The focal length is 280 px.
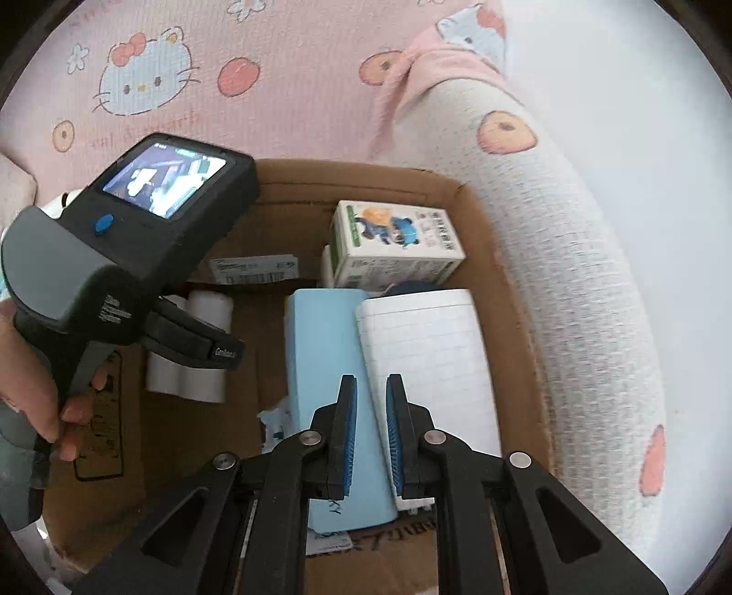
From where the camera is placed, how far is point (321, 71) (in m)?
0.295

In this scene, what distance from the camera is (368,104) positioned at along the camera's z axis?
0.338m

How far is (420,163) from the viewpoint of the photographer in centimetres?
30.7

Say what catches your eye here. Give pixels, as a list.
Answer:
- pink cartoon-cat sheet (275, 69)
- blue book (325, 348)
- white quilted blanket (572, 275)
- small cartoon carton (394, 243)
- grid-ruled notebook (426, 348)

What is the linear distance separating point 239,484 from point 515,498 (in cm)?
7.3

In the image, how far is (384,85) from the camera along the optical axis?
0.313 m

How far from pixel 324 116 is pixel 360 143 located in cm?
7.7

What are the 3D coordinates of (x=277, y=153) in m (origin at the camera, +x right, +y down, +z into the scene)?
(-0.127, -0.224, 0.356)

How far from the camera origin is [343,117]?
349 millimetres

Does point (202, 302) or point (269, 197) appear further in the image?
point (202, 302)

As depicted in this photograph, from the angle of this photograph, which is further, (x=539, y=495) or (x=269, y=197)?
(x=269, y=197)

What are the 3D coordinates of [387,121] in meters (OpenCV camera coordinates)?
(0.033, -0.266, 0.344)

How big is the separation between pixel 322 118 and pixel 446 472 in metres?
0.438

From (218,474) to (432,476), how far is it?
59mm

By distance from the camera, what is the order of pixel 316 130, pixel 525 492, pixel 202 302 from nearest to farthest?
1. pixel 525 492
2. pixel 202 302
3. pixel 316 130

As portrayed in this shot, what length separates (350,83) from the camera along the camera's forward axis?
31.4cm

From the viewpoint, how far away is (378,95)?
0.328 meters

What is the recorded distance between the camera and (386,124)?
1.124 feet
